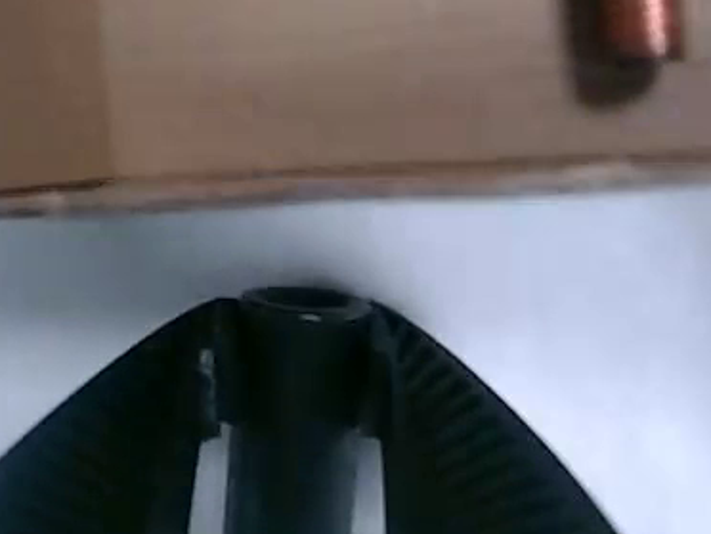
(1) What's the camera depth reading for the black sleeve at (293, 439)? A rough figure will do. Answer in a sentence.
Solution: Seen from the camera, the black sleeve at (293, 439) lies at a depth of 128 millimetres.
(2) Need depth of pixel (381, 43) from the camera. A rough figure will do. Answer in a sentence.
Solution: The depth of pixel (381, 43) is 139 millimetres.
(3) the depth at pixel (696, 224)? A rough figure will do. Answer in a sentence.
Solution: In this image, the depth of pixel (696, 224) is roughly 132 millimetres.
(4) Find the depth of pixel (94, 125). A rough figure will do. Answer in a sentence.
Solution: Seen from the camera, pixel (94, 125) lies at a depth of 148 millimetres.
